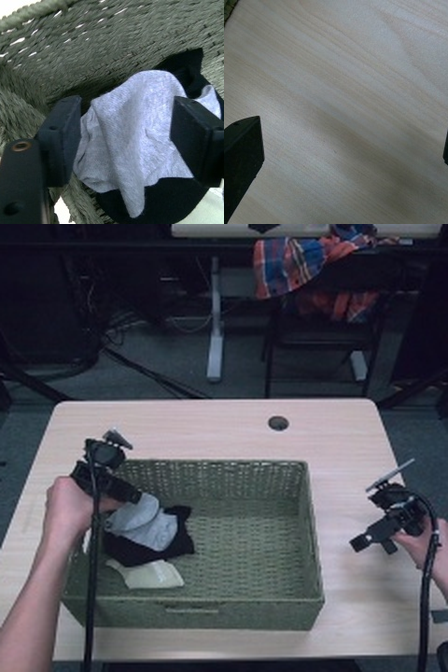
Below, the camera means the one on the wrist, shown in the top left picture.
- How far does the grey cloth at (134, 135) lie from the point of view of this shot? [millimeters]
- 148 millimeters.
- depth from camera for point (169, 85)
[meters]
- 0.152 meters.
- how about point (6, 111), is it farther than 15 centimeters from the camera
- No.
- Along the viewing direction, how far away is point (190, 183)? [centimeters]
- 17.2 centimeters.
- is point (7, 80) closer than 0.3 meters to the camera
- Yes.
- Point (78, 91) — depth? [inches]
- 8.2 inches.
